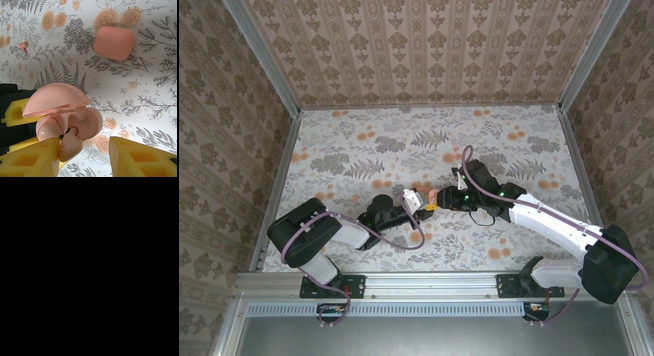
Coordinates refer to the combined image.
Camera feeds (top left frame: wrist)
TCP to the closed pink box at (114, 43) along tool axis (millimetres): 140
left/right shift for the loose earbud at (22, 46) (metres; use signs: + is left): 0.15
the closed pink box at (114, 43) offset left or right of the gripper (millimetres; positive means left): -44
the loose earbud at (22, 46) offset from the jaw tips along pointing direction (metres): 0.30
